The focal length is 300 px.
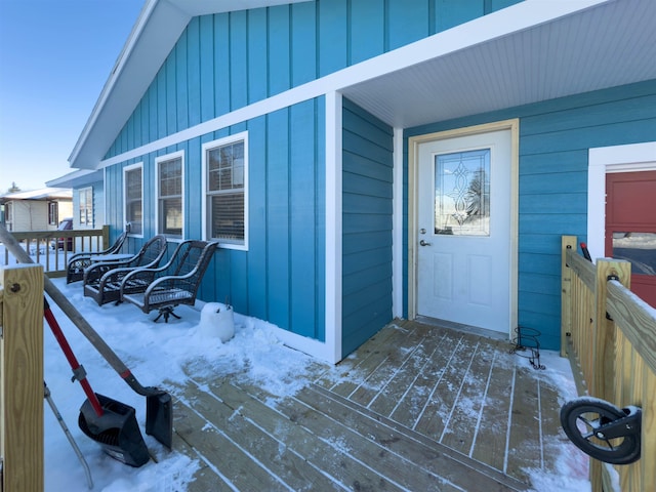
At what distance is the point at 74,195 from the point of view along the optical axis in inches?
402

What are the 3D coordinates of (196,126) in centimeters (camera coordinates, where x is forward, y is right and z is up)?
(397, -174, 158)

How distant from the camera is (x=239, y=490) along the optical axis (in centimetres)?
133

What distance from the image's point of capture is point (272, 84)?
3.04 metres

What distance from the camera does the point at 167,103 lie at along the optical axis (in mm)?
4551

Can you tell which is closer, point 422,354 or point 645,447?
point 645,447

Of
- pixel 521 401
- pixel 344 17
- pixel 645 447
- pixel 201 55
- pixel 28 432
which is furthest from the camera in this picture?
pixel 201 55

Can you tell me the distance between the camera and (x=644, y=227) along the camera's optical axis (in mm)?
2412

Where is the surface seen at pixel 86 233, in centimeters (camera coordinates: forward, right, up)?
(611, -490, 26)

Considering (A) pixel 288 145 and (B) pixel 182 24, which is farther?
(B) pixel 182 24

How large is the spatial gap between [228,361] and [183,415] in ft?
2.33

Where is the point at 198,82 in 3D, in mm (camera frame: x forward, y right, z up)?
(3998, -1722, 2171)

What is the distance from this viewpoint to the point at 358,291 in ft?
9.46

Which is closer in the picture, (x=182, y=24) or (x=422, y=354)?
(x=422, y=354)

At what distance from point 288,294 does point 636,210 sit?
3.02 meters

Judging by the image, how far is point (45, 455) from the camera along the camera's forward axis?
145 centimetres

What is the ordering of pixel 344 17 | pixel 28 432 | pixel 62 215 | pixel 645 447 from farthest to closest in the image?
pixel 62 215 > pixel 344 17 > pixel 28 432 > pixel 645 447

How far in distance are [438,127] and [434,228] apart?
43.1 inches

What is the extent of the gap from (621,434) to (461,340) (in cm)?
228

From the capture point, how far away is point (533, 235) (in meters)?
2.79

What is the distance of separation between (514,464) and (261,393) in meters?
1.50

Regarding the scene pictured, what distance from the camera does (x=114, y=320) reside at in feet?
11.1

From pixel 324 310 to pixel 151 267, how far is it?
9.00ft
